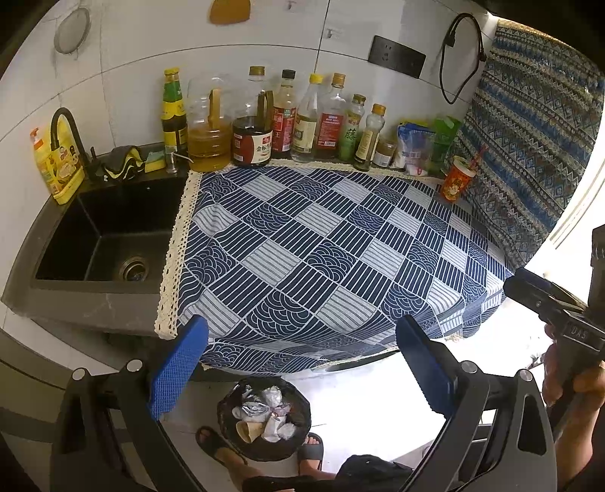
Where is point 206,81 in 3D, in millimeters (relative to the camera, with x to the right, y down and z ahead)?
(-214, -377, 381)

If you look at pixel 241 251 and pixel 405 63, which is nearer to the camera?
pixel 241 251

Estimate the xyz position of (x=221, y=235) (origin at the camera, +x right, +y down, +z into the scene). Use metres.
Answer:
(-0.150, -0.031, 0.410)

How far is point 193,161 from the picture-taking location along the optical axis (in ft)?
1.634

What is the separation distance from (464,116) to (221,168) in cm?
83.6

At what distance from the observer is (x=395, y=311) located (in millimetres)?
366

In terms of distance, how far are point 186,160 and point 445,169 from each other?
33.48 inches

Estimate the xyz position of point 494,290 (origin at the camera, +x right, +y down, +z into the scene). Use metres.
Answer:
(0.482, 0.094, 0.438)

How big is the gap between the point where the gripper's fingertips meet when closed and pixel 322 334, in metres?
0.244

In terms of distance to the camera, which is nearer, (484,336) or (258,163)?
(258,163)

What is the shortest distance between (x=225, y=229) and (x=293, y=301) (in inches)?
7.49

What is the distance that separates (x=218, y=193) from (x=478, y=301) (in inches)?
26.02

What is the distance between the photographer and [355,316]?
13.79 inches

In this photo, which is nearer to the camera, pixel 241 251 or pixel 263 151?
pixel 241 251

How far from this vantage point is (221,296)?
33.5 cm

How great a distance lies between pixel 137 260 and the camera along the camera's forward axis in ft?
1.826

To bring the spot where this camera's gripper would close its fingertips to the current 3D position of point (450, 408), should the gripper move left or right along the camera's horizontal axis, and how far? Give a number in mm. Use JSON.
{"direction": "right", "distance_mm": 52}

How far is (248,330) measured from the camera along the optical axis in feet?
1.030

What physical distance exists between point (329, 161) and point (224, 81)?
1.194ft

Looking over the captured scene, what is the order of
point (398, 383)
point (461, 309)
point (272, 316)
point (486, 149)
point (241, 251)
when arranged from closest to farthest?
1. point (272, 316)
2. point (241, 251)
3. point (461, 309)
4. point (486, 149)
5. point (398, 383)

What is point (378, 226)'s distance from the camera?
489 millimetres

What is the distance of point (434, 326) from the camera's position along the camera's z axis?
1.596ft

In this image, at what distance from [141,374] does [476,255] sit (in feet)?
2.211

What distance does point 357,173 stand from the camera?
0.611 m

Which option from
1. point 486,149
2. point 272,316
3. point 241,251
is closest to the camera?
point 272,316

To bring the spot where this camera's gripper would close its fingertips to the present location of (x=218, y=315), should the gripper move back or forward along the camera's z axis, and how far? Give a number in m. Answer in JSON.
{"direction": "forward", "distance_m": 0.184}

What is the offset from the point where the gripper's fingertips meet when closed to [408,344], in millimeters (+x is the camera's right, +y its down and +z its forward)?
(50, 8, -34)
